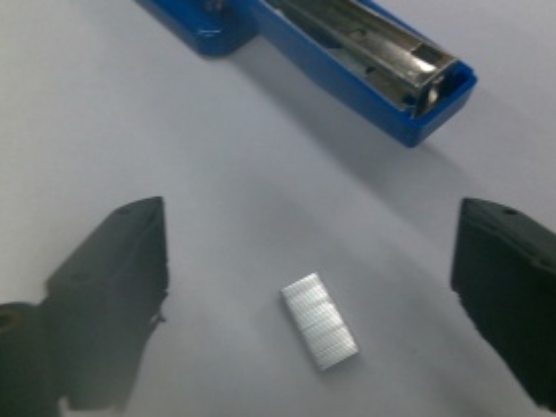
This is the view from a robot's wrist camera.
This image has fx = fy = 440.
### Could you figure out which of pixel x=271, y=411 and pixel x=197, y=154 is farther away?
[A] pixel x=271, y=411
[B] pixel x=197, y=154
B

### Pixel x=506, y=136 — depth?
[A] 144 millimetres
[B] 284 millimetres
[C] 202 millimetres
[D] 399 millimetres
A

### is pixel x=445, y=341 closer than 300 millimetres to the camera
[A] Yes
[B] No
A

